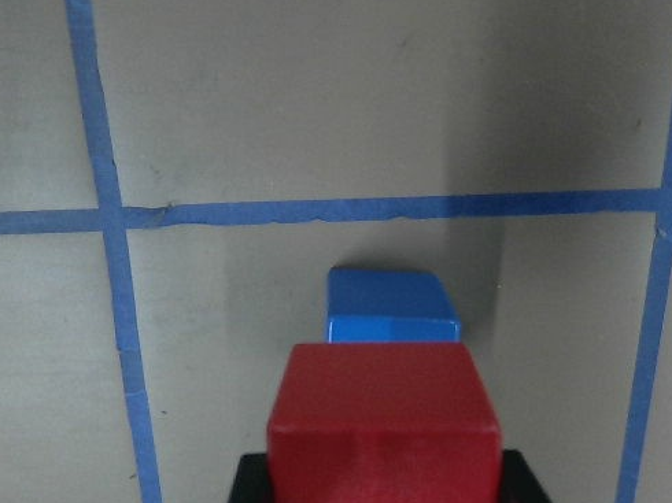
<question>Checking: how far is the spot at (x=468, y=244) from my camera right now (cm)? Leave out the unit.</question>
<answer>27.7</answer>
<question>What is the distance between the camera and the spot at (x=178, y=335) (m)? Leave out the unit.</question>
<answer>0.288</answer>
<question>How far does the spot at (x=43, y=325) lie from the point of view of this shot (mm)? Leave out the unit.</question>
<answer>285</answer>
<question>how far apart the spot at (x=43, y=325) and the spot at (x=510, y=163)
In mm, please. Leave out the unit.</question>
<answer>216</answer>
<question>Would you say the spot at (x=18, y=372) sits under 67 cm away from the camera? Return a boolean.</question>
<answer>true</answer>
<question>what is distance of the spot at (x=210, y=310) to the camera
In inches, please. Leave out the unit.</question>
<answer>11.2</answer>
